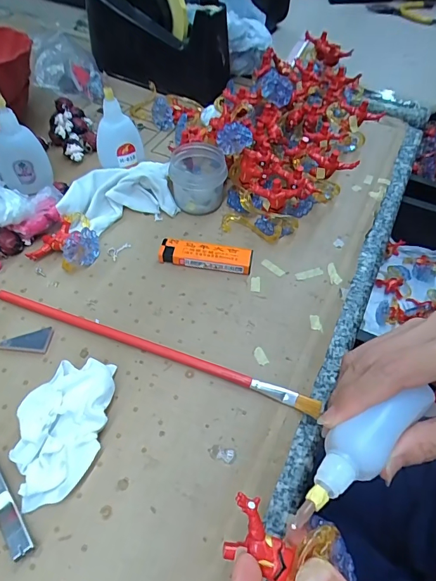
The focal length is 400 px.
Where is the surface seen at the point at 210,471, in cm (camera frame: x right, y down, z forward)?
(-0.5, 11.4, 25.4)

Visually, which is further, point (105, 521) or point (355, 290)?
point (355, 290)

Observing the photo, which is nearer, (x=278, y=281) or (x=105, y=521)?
(x=105, y=521)

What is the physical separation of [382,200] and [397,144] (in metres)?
0.112

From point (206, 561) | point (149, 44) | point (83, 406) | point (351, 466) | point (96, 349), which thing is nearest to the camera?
point (351, 466)

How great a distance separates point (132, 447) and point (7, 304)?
0.528 feet

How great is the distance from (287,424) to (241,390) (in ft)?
0.126

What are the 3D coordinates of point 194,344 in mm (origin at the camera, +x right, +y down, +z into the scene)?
(-18, 41, 308)

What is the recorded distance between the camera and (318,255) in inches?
14.48

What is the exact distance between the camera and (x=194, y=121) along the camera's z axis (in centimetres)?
49.1

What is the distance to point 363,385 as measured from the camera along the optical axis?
206 millimetres

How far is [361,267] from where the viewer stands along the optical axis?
1.225 feet

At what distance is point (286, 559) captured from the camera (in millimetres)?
179

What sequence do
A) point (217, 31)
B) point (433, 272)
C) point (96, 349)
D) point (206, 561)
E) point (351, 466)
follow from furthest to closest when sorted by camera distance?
point (433, 272)
point (217, 31)
point (96, 349)
point (206, 561)
point (351, 466)

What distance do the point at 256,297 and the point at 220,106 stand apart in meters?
0.270

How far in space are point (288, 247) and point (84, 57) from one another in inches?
15.40

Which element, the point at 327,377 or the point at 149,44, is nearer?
the point at 327,377

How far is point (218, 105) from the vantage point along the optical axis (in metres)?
0.481

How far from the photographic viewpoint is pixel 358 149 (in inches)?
18.14

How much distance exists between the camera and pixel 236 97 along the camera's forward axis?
469 millimetres

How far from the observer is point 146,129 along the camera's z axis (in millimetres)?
495

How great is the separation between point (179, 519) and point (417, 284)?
1.951 feet

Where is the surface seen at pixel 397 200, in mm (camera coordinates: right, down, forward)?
(195, -98, 438)
